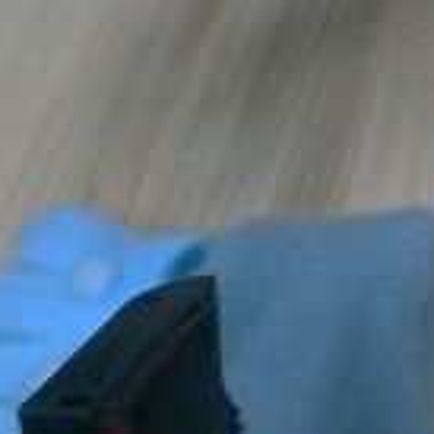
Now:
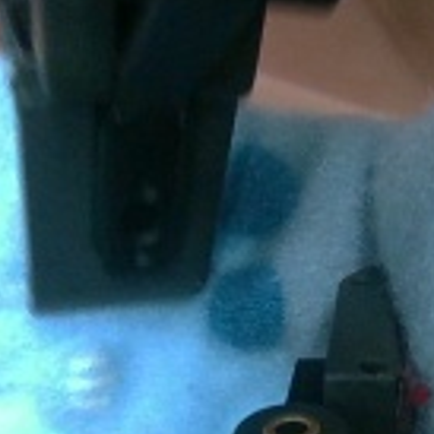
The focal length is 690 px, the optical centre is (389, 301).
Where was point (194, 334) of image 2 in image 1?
moved
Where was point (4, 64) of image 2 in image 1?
moved
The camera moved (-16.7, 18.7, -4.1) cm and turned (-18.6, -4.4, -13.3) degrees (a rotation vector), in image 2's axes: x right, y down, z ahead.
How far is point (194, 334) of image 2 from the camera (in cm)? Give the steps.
In image 1: it moved, so can't triangulate
Estimated depth ≈ 9.7 cm
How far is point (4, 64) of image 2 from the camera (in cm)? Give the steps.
In image 1: it moved, so can't triangulate
Estimated depth ≈ 9.3 cm
